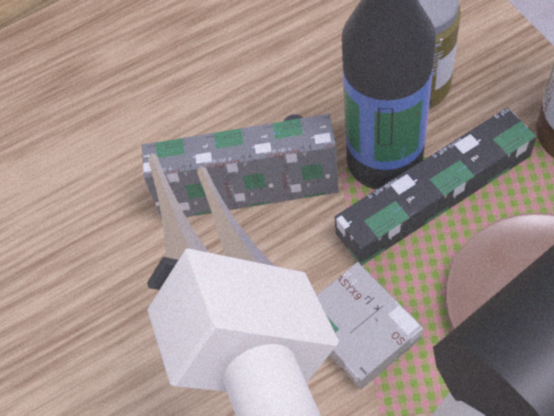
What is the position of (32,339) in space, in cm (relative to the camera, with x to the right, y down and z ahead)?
(-22.8, 12.3, 81.9)

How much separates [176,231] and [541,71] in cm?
51.4

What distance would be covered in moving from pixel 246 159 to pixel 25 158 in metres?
0.27

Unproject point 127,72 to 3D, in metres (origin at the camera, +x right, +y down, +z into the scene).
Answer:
(-0.164, -0.148, 0.961)

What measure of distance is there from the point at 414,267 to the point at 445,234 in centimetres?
4.5

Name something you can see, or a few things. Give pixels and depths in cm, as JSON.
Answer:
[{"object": "box", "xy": [434, 186], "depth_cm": 81.4}]

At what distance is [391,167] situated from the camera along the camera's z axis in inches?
32.35

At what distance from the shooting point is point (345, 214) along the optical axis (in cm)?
80.8

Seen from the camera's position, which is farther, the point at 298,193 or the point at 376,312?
the point at 298,193

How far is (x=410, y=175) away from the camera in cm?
82.1

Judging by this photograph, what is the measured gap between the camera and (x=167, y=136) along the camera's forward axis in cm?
91.5

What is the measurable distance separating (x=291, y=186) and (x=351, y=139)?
0.07 m

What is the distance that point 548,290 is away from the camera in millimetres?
267

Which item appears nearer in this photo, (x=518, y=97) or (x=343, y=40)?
(x=343, y=40)

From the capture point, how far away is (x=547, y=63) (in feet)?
3.00

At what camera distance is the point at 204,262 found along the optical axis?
19.92 inches

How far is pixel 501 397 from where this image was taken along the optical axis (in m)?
0.26
